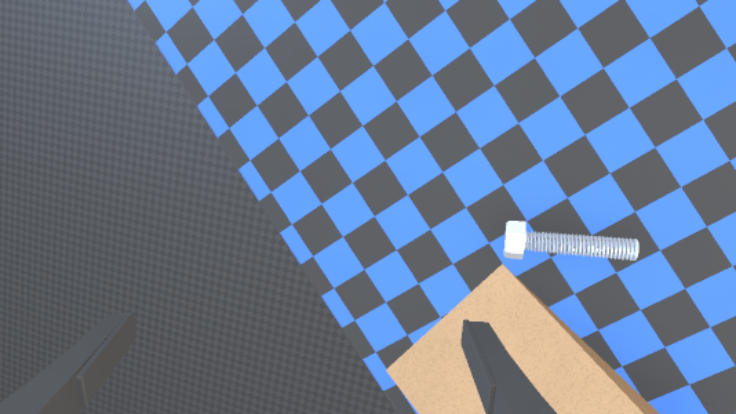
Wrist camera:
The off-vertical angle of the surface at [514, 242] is 88 degrees.
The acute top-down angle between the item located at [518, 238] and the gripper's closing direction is 0 degrees.
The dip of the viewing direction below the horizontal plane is 74 degrees.
